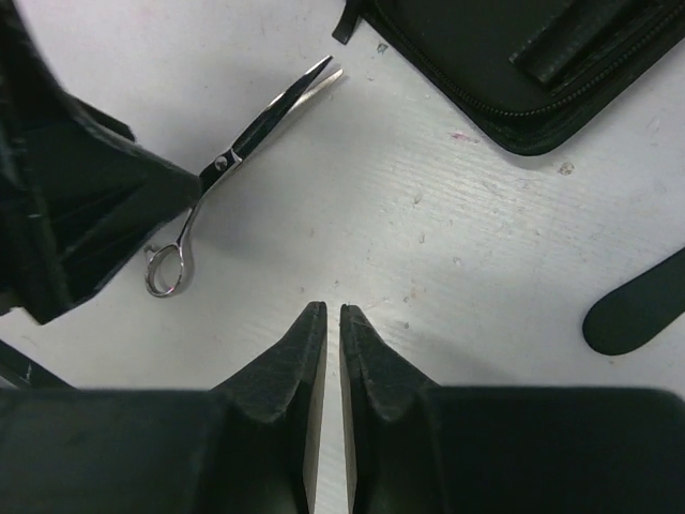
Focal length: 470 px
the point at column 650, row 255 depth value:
16.9 centimeters
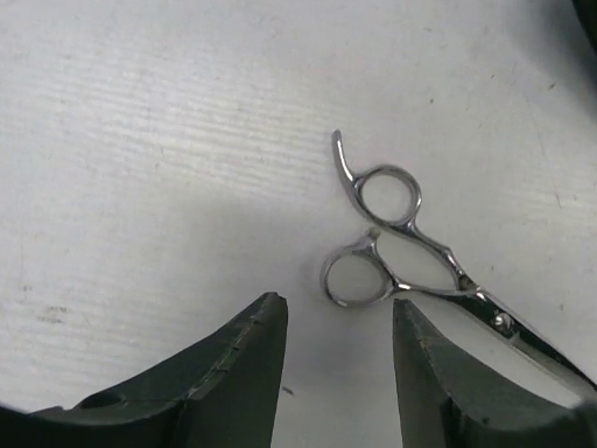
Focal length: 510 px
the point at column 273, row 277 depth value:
19.1 centimeters
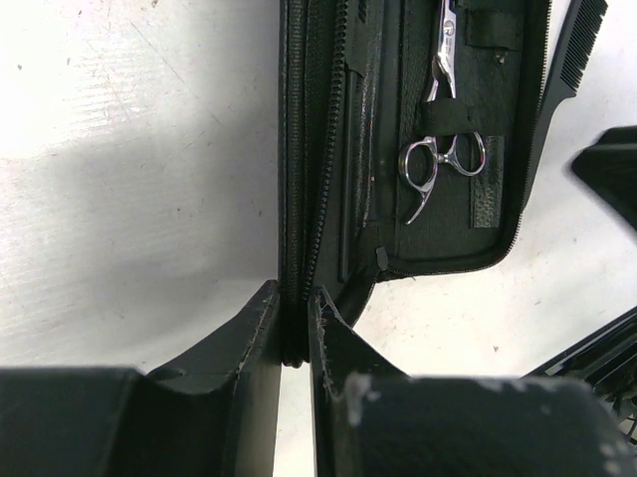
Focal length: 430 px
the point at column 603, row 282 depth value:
36.4 centimeters
